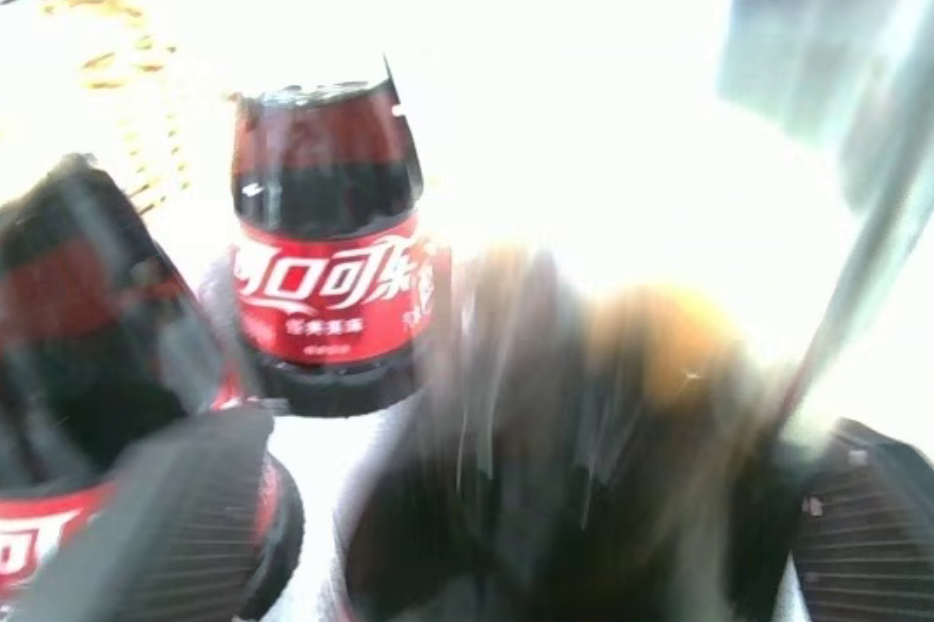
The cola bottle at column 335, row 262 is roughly 4.4 cm across.
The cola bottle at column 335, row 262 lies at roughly 15.6 cm from the camera.
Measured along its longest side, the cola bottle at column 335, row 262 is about 7.5 cm.
